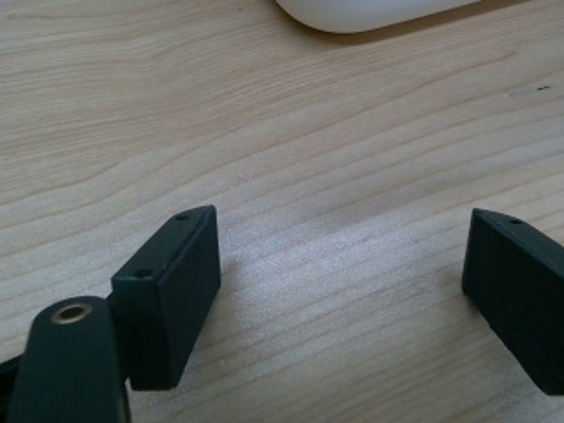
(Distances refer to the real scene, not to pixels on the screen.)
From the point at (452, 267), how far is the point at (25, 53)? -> About 17.8 cm apart.
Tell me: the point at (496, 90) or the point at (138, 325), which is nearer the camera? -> It looks like the point at (138, 325) is nearer.
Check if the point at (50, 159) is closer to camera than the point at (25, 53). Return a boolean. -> True
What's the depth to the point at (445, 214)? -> It's 11.5 cm away.
